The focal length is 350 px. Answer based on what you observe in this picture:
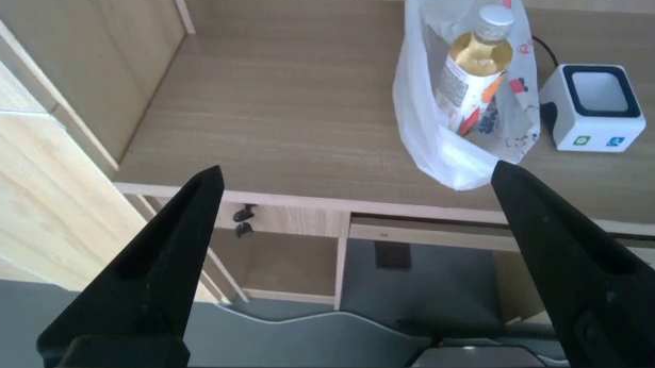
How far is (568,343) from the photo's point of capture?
0.09 meters

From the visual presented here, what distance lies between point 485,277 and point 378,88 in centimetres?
83.8

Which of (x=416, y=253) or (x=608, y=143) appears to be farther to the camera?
(x=416, y=253)

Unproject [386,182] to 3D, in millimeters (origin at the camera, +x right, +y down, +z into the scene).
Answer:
(77, -1, 471)

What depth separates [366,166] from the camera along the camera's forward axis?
484mm

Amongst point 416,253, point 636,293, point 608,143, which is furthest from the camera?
point 416,253

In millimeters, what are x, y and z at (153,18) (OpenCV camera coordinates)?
(-266, -254, 543)

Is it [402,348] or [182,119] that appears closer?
[182,119]

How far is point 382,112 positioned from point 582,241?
1.547ft

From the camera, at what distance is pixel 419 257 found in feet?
3.85

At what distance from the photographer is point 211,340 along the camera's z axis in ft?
3.35

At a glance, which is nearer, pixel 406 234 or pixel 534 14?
pixel 406 234

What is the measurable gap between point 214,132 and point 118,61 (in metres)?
0.15

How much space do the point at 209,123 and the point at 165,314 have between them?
47.4cm

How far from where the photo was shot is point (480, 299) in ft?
3.61

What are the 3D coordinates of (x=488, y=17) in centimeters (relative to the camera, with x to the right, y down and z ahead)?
(16.9, -17.5, 37.7)

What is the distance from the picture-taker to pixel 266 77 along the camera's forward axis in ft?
1.92

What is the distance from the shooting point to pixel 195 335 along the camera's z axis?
3.380ft

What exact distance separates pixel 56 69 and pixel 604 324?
0.48 metres

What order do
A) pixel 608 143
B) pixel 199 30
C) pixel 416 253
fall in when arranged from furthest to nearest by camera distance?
pixel 416 253 → pixel 199 30 → pixel 608 143

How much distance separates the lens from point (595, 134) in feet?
1.57

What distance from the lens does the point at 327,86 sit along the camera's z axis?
574mm

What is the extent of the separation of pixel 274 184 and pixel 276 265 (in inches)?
24.12
